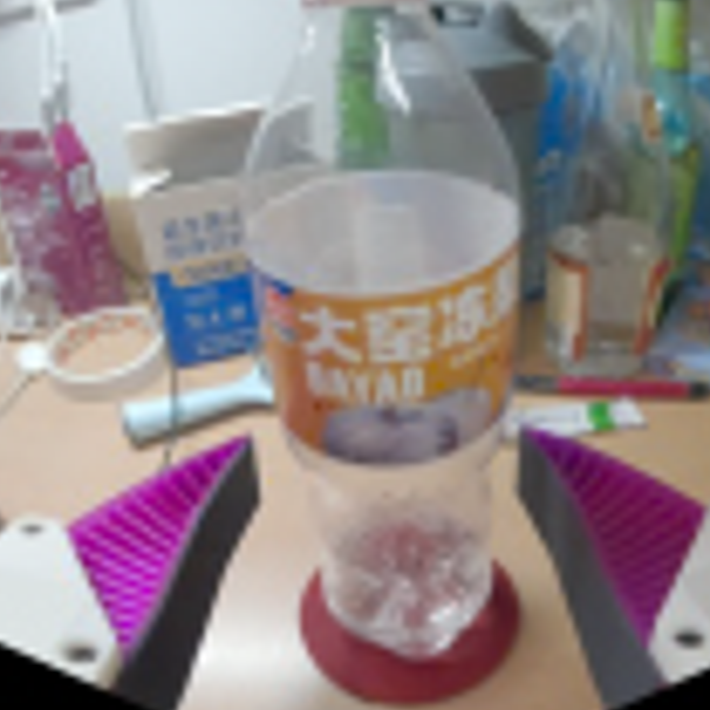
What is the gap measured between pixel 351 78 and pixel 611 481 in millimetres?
100

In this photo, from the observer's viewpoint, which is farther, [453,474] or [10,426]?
[10,426]

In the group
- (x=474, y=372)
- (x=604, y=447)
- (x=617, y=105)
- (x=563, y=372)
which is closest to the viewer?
(x=474, y=372)

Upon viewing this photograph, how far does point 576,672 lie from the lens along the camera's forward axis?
0.692 ft

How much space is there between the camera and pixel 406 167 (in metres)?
0.11

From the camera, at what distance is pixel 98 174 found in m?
0.60

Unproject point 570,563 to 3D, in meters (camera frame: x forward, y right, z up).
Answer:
(0.113, 0.043, -0.045)

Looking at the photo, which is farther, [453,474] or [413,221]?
[453,474]

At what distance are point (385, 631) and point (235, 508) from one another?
0.10 metres

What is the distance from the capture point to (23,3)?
1.565 feet

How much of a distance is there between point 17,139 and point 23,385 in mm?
181

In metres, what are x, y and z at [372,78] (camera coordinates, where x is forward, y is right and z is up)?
(0.107, 0.003, 0.053)

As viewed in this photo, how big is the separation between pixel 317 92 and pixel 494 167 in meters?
0.04

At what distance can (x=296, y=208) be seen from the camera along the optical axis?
0.11 metres

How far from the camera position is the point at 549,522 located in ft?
0.43

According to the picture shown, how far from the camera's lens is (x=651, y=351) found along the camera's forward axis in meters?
0.35

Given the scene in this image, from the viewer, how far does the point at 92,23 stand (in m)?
0.50

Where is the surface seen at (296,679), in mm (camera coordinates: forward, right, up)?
(225, -26, -141)

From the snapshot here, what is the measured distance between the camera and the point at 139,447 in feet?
1.15

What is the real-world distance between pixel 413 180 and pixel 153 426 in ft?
0.94

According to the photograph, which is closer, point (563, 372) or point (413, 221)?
point (413, 221)

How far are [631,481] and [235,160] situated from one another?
0.993 ft

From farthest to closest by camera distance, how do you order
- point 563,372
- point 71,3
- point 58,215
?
point 71,3
point 58,215
point 563,372
